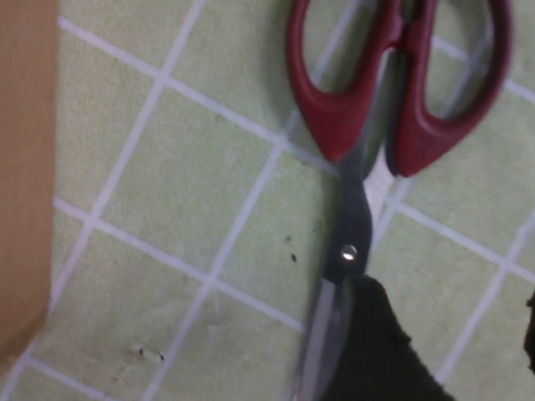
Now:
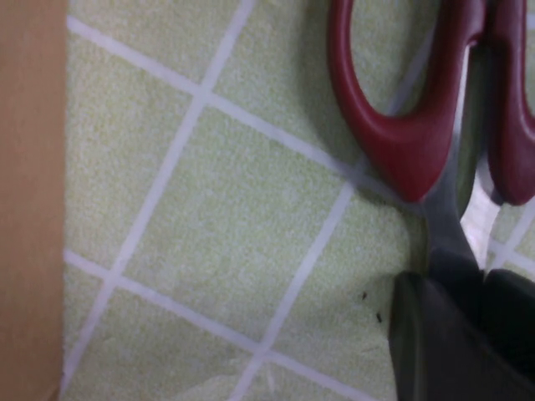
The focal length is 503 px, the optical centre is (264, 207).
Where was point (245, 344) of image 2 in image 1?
[196, 275]
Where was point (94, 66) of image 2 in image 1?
[79, 55]
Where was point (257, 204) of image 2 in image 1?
[205, 164]
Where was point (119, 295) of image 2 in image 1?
[96, 234]
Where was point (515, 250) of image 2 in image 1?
[402, 201]
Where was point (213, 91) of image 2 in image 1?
[170, 75]
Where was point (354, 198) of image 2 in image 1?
[280, 160]
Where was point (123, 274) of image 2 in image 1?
[100, 218]
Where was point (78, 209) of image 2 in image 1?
[64, 166]
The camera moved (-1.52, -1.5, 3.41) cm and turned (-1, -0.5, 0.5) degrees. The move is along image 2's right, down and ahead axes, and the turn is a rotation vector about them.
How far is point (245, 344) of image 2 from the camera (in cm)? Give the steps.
In image 1: (196, 275)
Lens distortion: small
Without the rotation = (196, 275) rotated by (1, 0.5, -0.5) degrees = (201, 267)
Disparity in y = 267 - 344 = -77 px
Pixels from centre = 267 - 207 = 60 px
Depth = (focal length × move down - pixels from centre × move ahead) / disparity = (503 × (-1.5) - 60 × 3.41) / (-77) = (-754.5 - 204.6) / (-77) = -959.1 / (-77) = 12.5 cm
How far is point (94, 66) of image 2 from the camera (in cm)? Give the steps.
In image 1: (79, 55)
Lens distortion: small
Without the rotation = (79, 55) rotated by (1, 0.5, -0.5) degrees = (82, 47)
Disparity in y = 47 - 66 = -19 px
Pixels from centre = 47 - 207 = -160 px
Depth = (focal length × move down - pixels from centre × move ahead) / disparity = (503 × (-1.5) - (-160) × 3.41) / (-19) = (-754.5 - (-545.6)) / (-19) = -208.9 / (-19) = 11.0 cm
